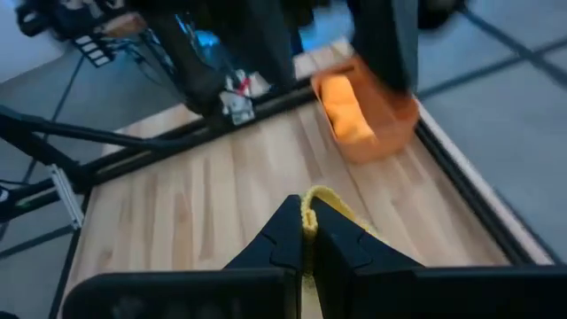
sensor-to-point [70, 67] distance	347 cm.
the basket near [376, 133] depth (from camera)	47 cm.
nearest pick (point [428, 192], point [131, 69])	Point [428, 192].
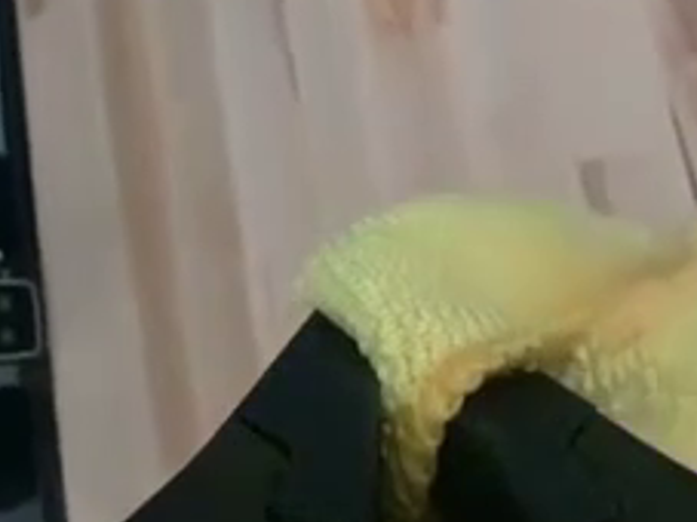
sensor-to-towel near [514, 333] distance	9 cm.
point [198, 262] depth (from camera)	53 cm.
nearest pick (point [541, 492], point [443, 336])	Point [541, 492].
